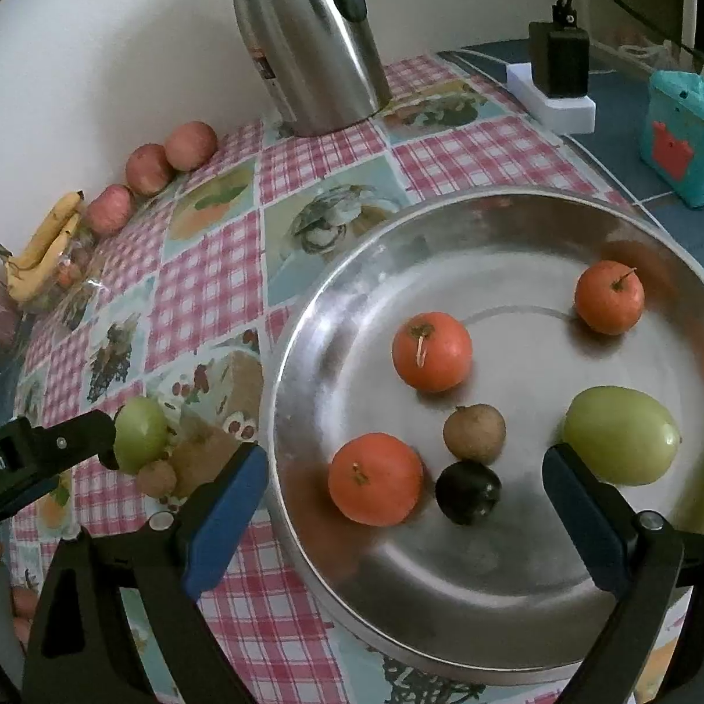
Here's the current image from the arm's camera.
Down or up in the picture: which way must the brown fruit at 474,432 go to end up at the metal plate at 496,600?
down
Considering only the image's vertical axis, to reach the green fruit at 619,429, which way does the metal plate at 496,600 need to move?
up
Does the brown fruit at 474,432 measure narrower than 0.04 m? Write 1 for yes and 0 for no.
1
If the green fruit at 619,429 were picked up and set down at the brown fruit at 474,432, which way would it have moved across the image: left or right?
left
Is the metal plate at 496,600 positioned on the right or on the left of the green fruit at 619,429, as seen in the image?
left
